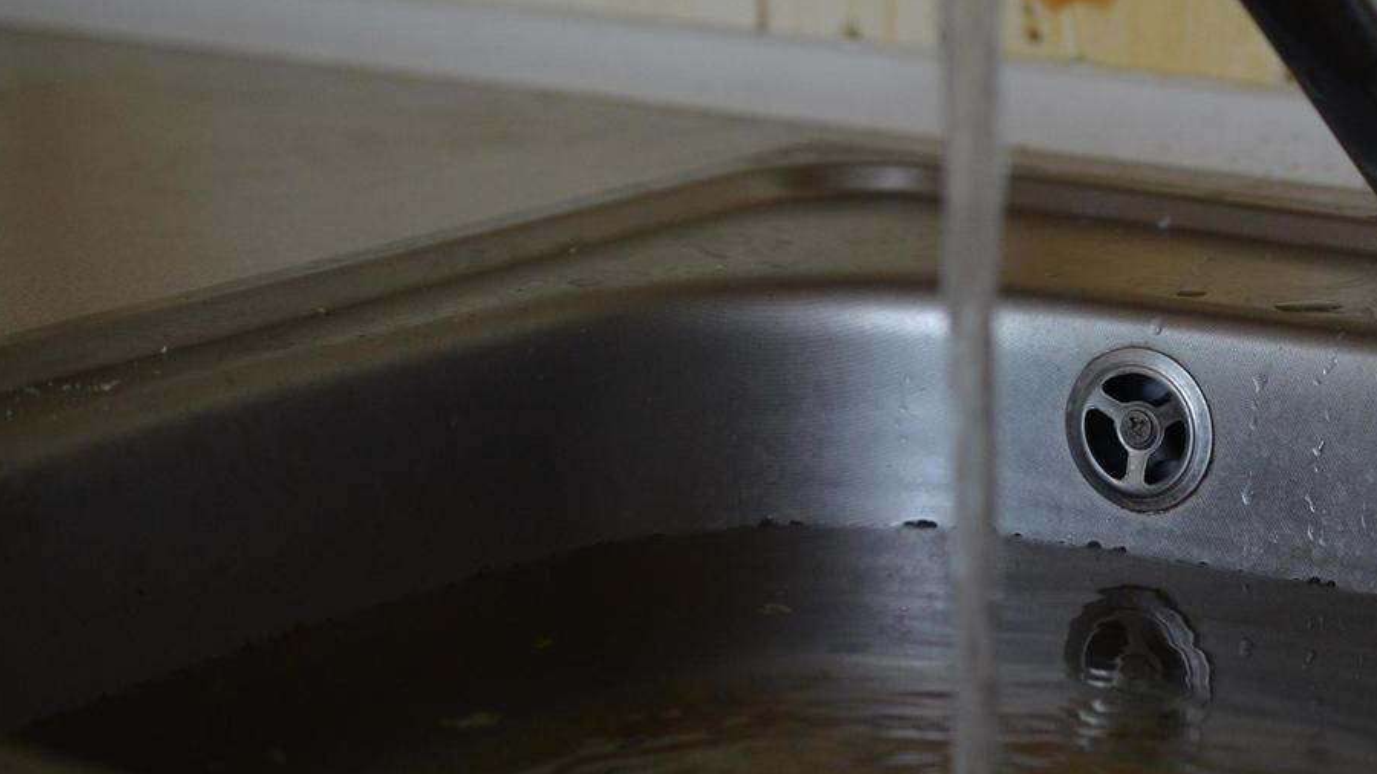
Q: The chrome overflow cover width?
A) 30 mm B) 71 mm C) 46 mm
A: A)
